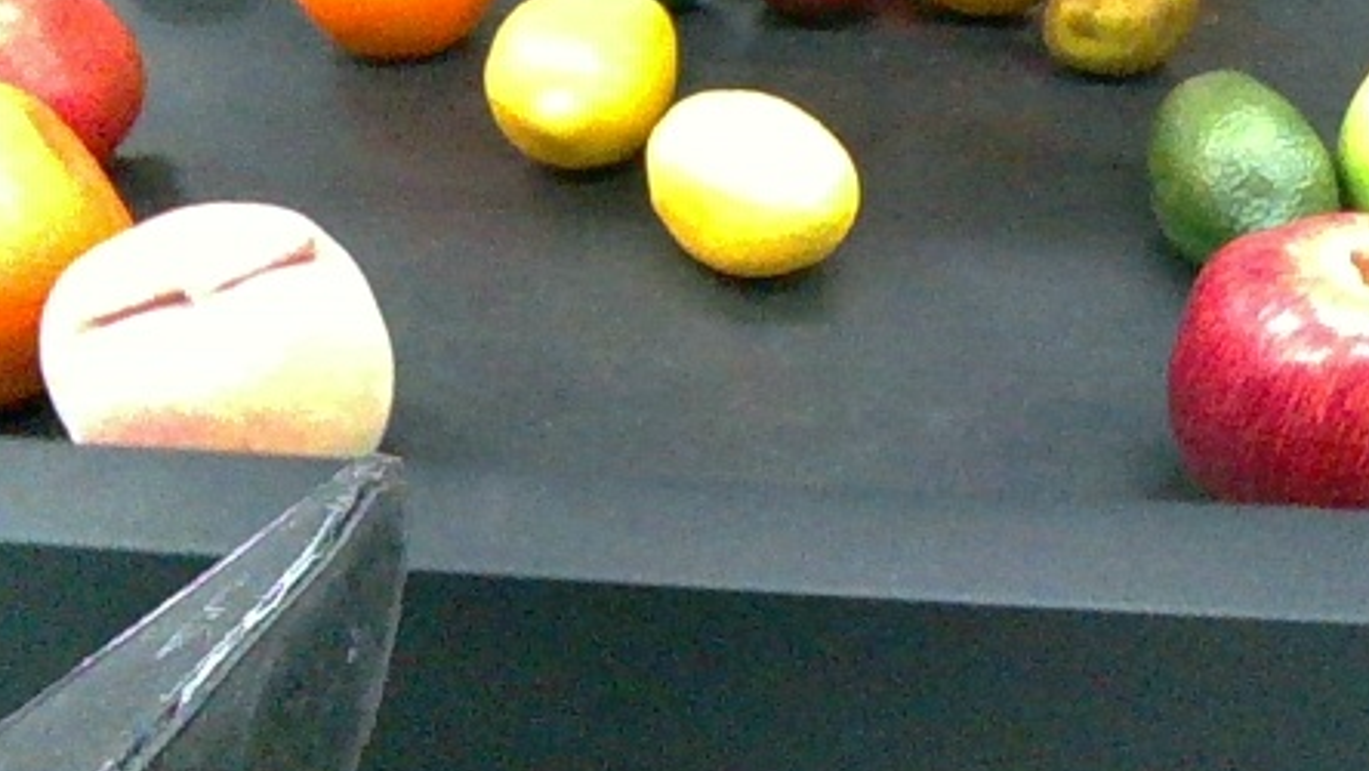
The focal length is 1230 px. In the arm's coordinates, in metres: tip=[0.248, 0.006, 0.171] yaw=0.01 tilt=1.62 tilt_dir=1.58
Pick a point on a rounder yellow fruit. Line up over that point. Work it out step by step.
Rounder yellow fruit: at (584, 69)
Where the gripper would land: below the picture
Offset right in the picture ~ -0.100 m
Offset up in the picture ~ 0.341 m
Picture right, in the arm's axes = (cos(yaw), sin(yaw)) = (cos(0.01), sin(0.01)) = (1.000, 0.010)
Picture up, in the arm's axes = (-sin(yaw), cos(yaw)) = (-0.010, 1.000)
Move = offset right * picture right + offset up * picture up = -0.100 * (1.000, 0.010) + 0.341 * (-0.010, 1.000) = (-0.103, 0.340) m
New position = tip + move = (0.248, 0.006) + (-0.103, 0.340) = (0.145, 0.346) m
Length of the move = sqrt((-0.103)**2 + 0.340**2) = 0.355 m
Lined up before moving (within 0.02 m)? 0.355 >= 0.02, so no
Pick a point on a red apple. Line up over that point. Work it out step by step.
Red apple: at (1358, 356)
Where the gripper would land: below the picture
Offset right in the picture ~ 0.099 m
Offset up in the picture ~ 0.135 m
Picture right, in the arm's axes = (cos(yaw), sin(yaw)) = (cos(0.01), sin(0.01)) = (1.000, 0.010)
Picture up, in the arm's axes = (-sin(yaw), cos(yaw)) = (-0.010, 1.000)
Move = offset right * picture right + offset up * picture up = 0.099 * (1.000, 0.010) + 0.135 * (-0.010, 1.000) = (0.098, 0.136) m
New position = tip + move = (0.248, 0.006) + (0.098, 0.136) = (0.346, 0.142) m
Length of the move = sqrt(0.098**2 + 0.136**2) = 0.168 m
Lined up before moving (within 0.02 m)? 0.168 >= 0.02, so no
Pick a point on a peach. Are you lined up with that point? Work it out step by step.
Peach: at (220, 334)
Where the gripper would land: below the picture
Offset right in the picture ~ -0.146 m
Offset up in the picture ~ 0.151 m
Picture right, in the arm's axes = (cos(yaw), sin(yaw)) = (cos(0.01), sin(0.01)) = (1.000, 0.010)
Picture up, in the arm's axes = (-sin(yaw), cos(yaw)) = (-0.010, 1.000)
Move = offset right * picture right + offset up * picture up = -0.146 * (1.000, 0.010) + 0.151 * (-0.010, 1.000) = (-0.148, 0.150) m
New position = tip + move = (0.248, 0.006) + (-0.148, 0.150) = (0.100, 0.156) m
Length of the move = sqrt((-0.148)**2 + 0.150**2) = 0.211 m
Lined up (within 0.02 m)? 0.211 >= 0.02, so no
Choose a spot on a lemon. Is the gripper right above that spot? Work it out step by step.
Lemon: at (756, 177)
Where the gripper would land: below the picture
Offset right in the picture ~ -0.034 m
Offset up in the picture ~ 0.272 m
Picture right, in the arm's axes = (cos(yaw), sin(yaw)) = (cos(0.01), sin(0.01)) = (1.000, 0.010)
Picture up, in the arm's axes = (-sin(yaw), cos(yaw)) = (-0.010, 1.000)
Move = offset right * picture right + offset up * picture up = -0.034 * (1.000, 0.010) + 0.272 * (-0.010, 1.000) = (-0.037, 0.272) m
New position = tip + move = (0.248, 0.006) + (-0.037, 0.272) = (0.211, 0.278) m
Length of the move = sqrt((-0.037)**2 + 0.272**2) = 0.275 m
Lined up (within 0.02 m)? 0.275 >= 0.02, so no
